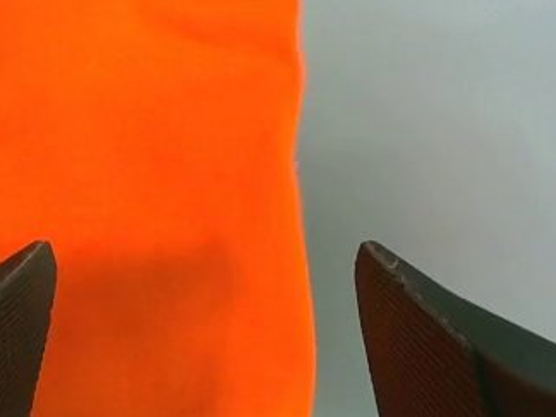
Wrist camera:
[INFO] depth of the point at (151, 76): 20 cm
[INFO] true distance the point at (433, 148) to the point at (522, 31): 6 cm
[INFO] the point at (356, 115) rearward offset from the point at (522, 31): 5 cm
